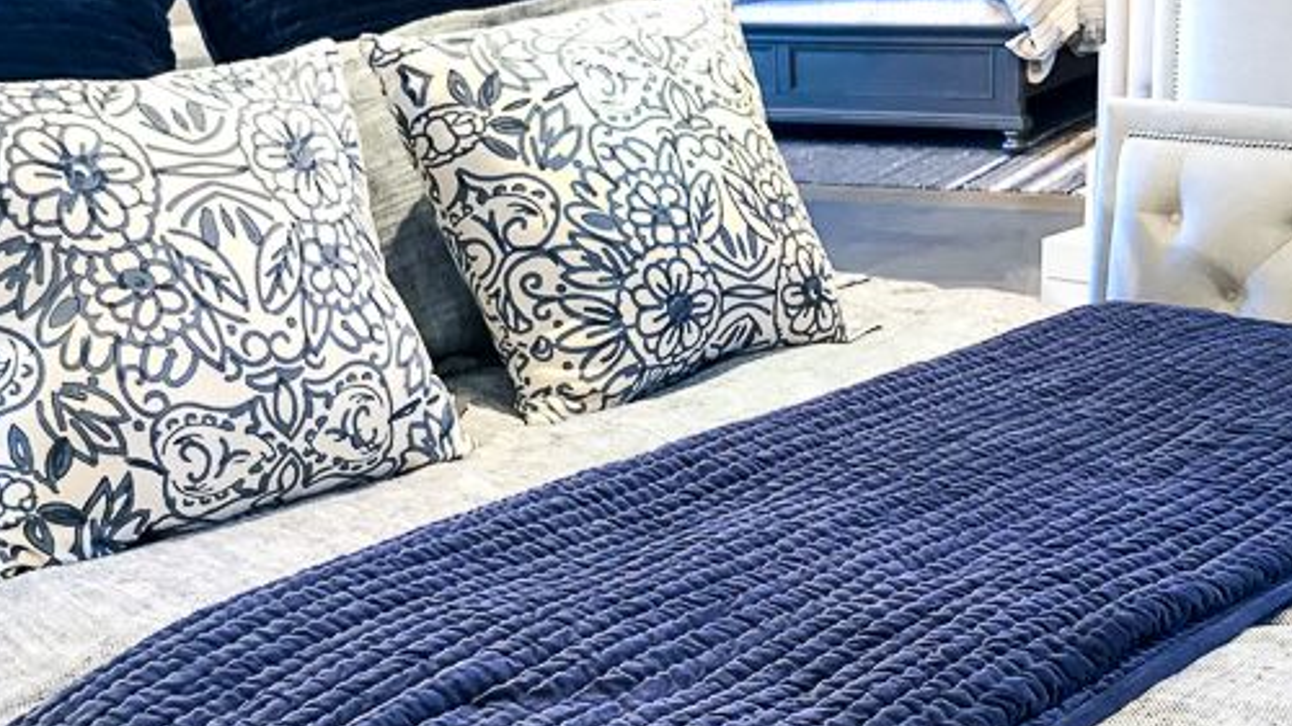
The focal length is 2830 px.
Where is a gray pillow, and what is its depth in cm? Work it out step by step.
Position in the image: (406, 189)
Opposite edges: (432, 360), (484, 9)
Span in the image = sqrt((484 - 432)^2 + (360 - 9)^2) = 355 px
Actual span ≈ 51.3 cm
Depth = focal length * actual span / span in the image = 2830 * 51.3 / 355 = 409.0 cm
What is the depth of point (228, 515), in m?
3.73
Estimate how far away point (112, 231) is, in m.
3.67
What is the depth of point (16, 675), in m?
3.44
